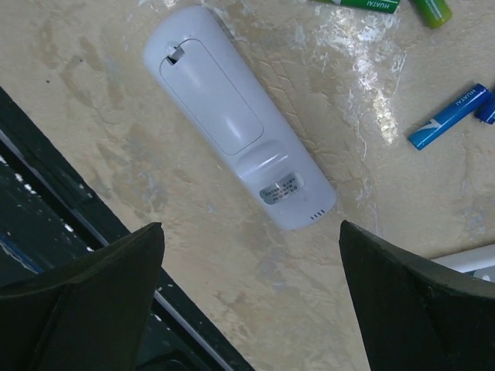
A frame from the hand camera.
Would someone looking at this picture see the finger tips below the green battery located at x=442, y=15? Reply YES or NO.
YES
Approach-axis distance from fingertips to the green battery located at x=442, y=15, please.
0.072 m
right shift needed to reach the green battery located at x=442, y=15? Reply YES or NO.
YES
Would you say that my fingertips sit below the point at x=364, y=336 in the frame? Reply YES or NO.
NO
